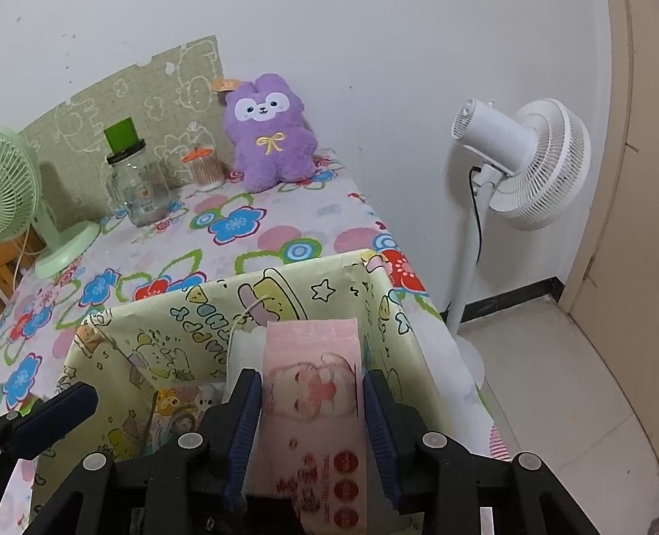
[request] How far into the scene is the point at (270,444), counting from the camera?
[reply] 0.103 m
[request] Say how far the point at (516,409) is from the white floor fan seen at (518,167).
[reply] 0.740 m
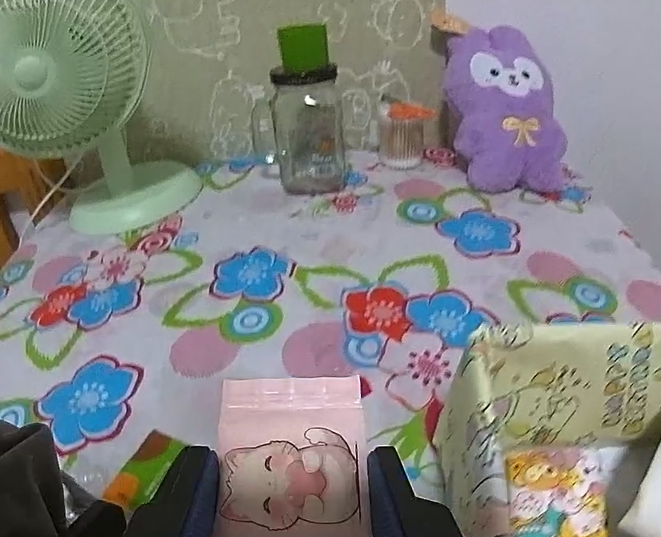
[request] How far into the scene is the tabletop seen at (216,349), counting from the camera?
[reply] 0.352 m
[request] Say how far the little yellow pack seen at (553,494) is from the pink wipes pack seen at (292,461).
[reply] 0.155 m
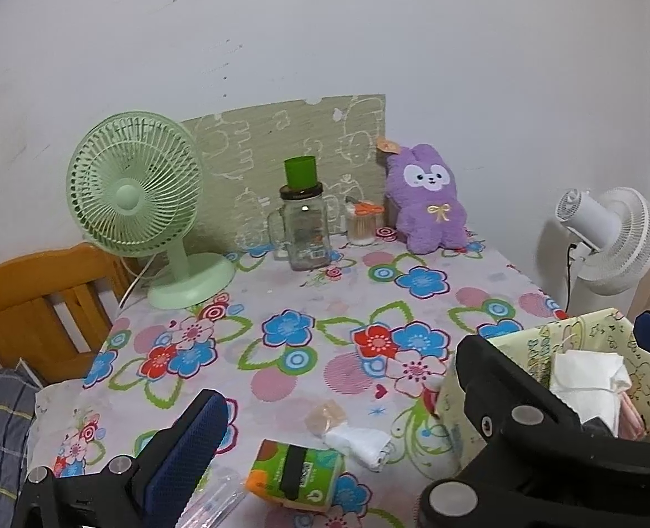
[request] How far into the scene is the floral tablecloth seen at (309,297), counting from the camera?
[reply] 0.518 m
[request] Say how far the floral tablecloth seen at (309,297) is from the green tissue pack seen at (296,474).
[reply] 0.302 m
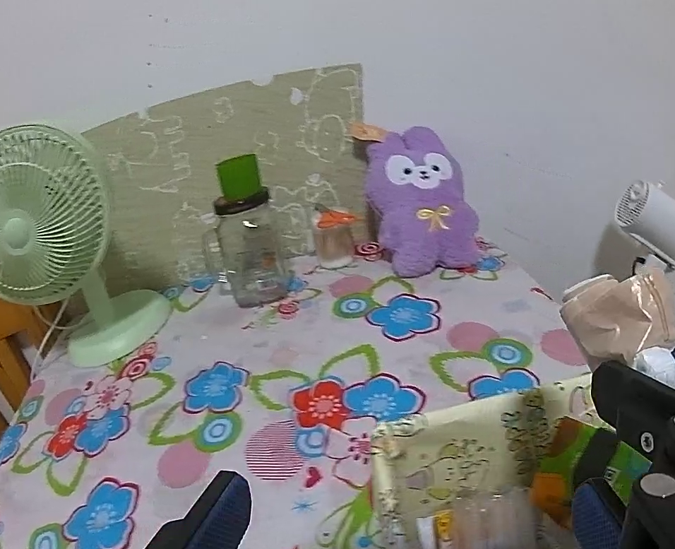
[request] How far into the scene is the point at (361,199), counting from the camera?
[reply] 0.672 m
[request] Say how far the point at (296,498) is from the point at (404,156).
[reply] 0.457 m
